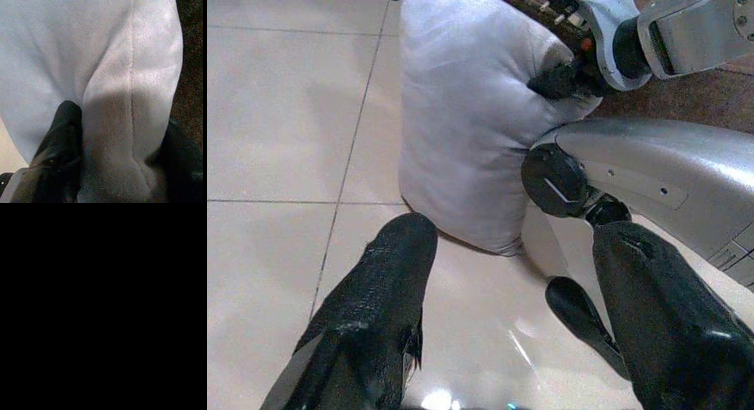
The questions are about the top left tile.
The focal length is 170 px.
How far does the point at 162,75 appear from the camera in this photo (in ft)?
0.22

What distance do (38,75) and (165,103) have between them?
7.9 cm

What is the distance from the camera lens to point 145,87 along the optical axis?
0.06 meters

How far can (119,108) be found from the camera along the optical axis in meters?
0.06

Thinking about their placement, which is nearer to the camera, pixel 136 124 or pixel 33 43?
pixel 136 124

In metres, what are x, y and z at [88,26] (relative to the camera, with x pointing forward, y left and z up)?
(0.073, 0.006, 0.032)

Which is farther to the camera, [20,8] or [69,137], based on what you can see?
[20,8]

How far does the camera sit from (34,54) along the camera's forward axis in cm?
10.5

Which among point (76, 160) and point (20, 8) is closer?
point (76, 160)

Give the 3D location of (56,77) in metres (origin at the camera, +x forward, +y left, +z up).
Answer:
(0.099, 0.026, 0.014)

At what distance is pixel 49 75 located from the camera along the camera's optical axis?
103 mm

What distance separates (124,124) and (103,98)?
0.01 meters

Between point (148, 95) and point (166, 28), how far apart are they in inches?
1.18

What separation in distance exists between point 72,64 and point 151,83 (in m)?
0.04

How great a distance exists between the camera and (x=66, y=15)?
7.8 centimetres

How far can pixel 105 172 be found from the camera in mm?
60

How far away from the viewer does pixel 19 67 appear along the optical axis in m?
0.11

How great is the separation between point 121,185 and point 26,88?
8.8 centimetres

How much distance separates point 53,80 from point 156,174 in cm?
7.3

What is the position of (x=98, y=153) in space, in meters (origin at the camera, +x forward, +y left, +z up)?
(0.062, 0.001, -0.019)

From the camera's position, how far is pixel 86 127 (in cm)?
6.9
